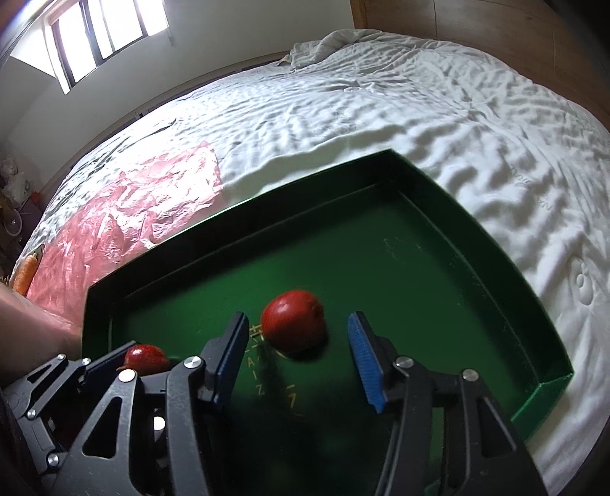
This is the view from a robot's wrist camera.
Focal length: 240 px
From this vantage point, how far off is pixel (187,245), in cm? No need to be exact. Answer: Pixel (187,245) sits about 17 centimeters away.
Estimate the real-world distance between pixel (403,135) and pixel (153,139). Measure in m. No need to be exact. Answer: Roughly 0.58 meters in a straight line.
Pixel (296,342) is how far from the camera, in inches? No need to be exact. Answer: Its depth is about 5 inches.
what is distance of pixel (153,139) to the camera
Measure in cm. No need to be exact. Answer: That's 47 centimeters.
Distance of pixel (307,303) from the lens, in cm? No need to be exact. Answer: 12 centimeters or so.
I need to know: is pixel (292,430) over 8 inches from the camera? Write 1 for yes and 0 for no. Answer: 0
